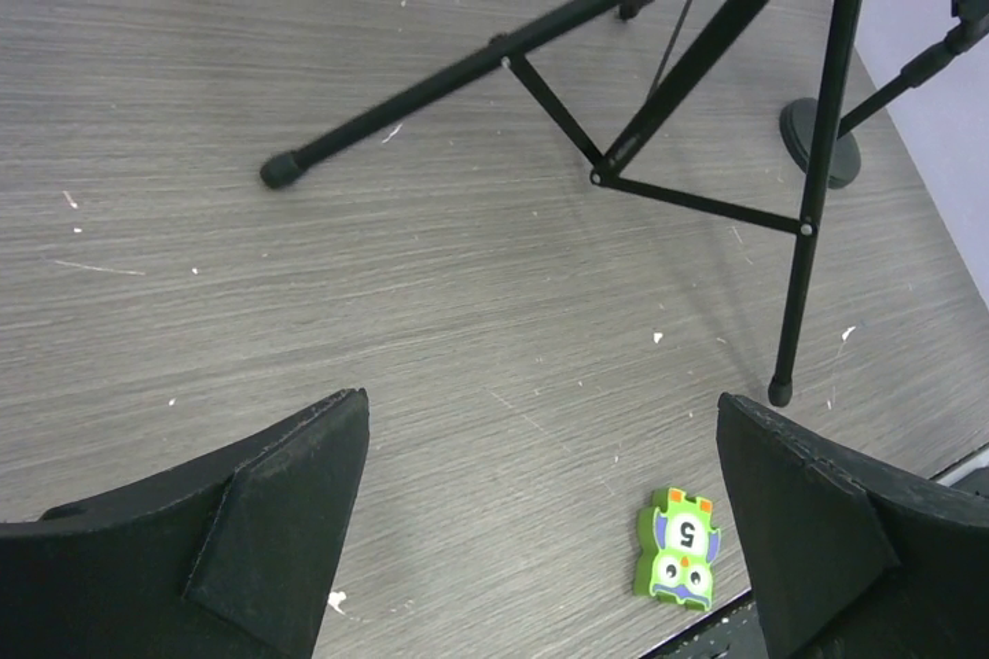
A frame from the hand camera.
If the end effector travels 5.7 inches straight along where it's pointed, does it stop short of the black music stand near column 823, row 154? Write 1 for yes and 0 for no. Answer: 1
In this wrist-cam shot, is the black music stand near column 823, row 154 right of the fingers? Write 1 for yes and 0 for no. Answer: 1
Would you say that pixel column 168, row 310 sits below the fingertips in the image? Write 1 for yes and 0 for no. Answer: 0
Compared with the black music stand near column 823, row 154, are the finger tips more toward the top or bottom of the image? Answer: bottom
